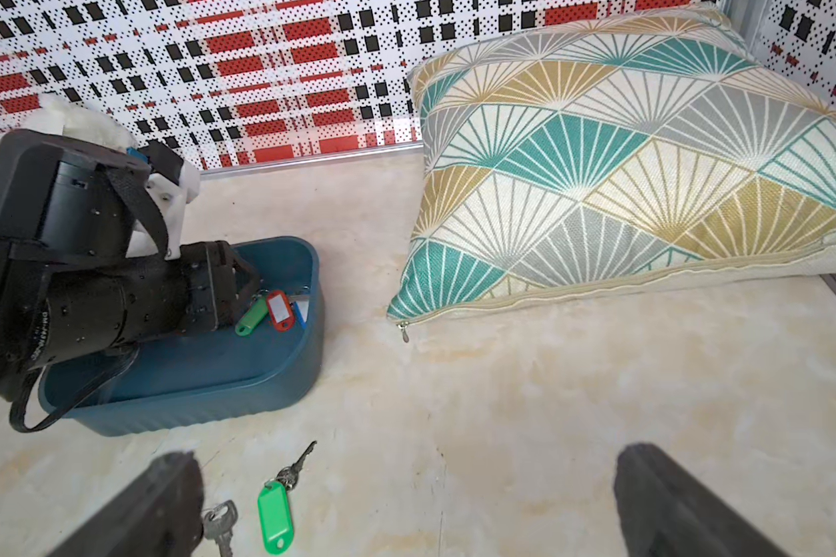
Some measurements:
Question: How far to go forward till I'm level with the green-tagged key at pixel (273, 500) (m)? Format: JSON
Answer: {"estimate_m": 0.163}

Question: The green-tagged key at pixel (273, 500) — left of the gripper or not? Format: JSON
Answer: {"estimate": true}

